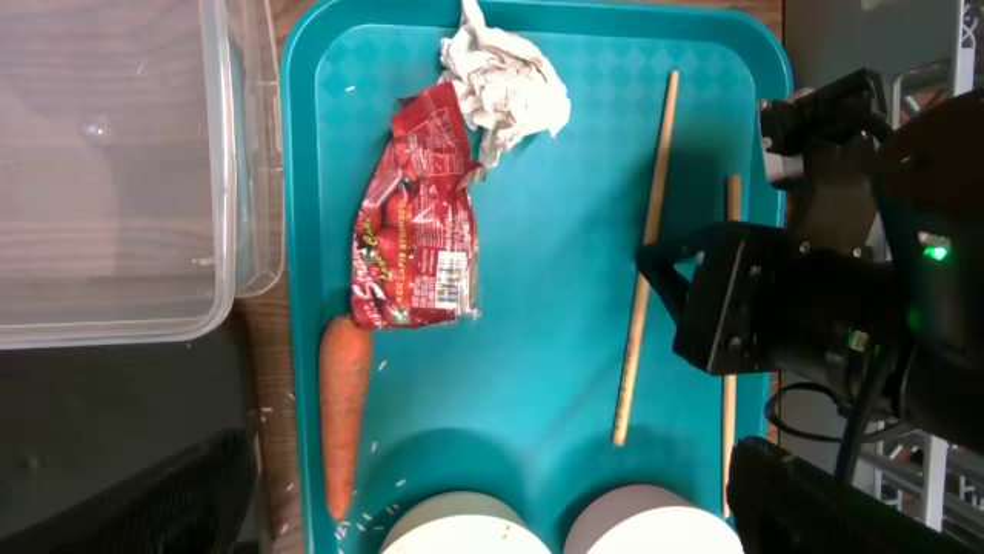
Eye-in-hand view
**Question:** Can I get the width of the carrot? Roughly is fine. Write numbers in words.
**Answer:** One inch

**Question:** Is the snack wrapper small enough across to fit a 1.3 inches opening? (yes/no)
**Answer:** No

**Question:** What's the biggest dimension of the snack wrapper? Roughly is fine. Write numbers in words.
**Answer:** Five inches

